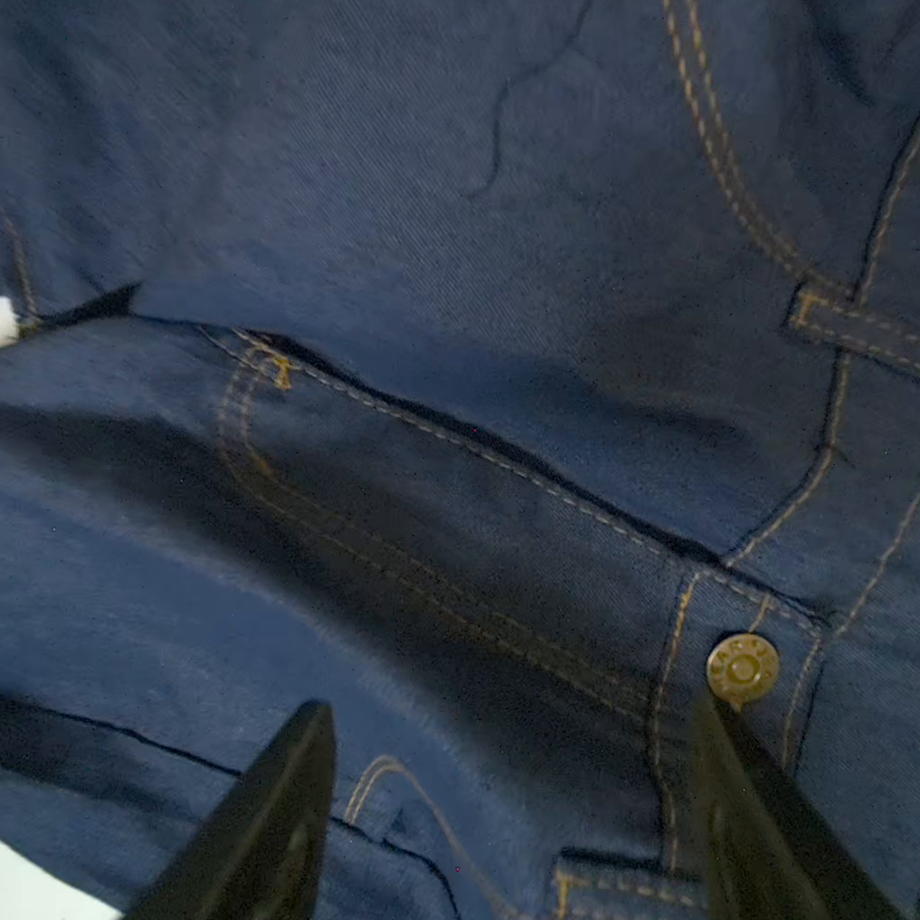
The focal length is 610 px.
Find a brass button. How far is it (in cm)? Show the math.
Pixel: (740, 668)
Endpoints: (717, 644), (767, 694)
Apparent size = √((767 − 717)² + (694 − 644)²) = 71 px
True size ≈ 2.0 cm
Distance = focal length × true size / apparent size = 610 × 2.0 / 71 = 17.2 cm
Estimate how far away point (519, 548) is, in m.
0.18
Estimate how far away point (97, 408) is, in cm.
19.6
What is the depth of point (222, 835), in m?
0.07
